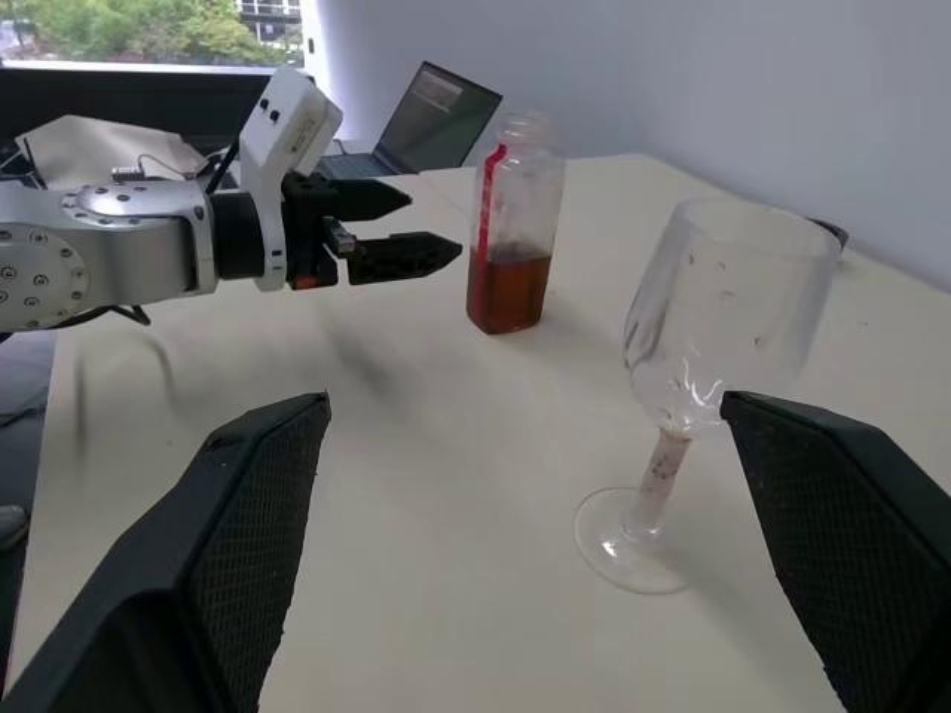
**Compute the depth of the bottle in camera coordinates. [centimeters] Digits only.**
38.4

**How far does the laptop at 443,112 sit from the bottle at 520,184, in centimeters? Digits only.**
77.9

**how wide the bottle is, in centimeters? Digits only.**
5.9

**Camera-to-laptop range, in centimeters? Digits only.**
108.0

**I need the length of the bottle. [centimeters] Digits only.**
15.7

